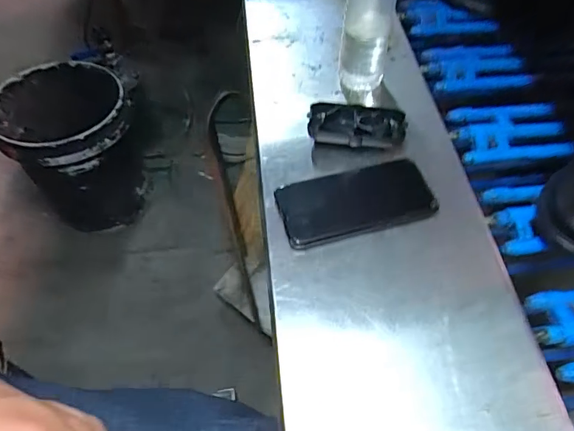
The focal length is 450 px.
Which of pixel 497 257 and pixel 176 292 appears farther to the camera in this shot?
pixel 176 292

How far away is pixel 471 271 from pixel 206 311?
0.92m

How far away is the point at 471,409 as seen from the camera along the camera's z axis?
13.92 inches

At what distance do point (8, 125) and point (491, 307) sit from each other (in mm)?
1231

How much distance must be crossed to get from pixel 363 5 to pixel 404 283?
0.35 metres

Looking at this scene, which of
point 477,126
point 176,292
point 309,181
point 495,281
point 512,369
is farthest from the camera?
point 176,292

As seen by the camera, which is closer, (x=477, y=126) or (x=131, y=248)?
(x=477, y=126)

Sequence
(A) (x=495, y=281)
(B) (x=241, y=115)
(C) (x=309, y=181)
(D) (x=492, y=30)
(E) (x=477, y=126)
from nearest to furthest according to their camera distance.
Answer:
1. (A) (x=495, y=281)
2. (C) (x=309, y=181)
3. (E) (x=477, y=126)
4. (D) (x=492, y=30)
5. (B) (x=241, y=115)

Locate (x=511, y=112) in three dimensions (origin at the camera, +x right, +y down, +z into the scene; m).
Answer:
(0.322, -0.148, 0.636)

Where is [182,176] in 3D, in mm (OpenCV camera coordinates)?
(-320, -118, 1419)

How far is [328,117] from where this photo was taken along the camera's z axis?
533mm

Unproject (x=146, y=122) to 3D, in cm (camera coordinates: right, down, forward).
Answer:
(-44.0, -29.1, 147.1)

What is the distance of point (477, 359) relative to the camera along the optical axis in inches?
14.91

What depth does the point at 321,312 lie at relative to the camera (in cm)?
41.2

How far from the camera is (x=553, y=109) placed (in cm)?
64.9

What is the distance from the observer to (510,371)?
37.0 centimetres

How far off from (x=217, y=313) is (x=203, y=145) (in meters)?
0.57

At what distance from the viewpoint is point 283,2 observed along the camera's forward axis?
763 mm

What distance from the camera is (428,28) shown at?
788 mm

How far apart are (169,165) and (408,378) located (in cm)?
119.9

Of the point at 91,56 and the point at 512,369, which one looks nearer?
the point at 512,369

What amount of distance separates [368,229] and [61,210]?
3.999 feet

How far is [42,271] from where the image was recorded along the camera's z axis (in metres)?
1.38
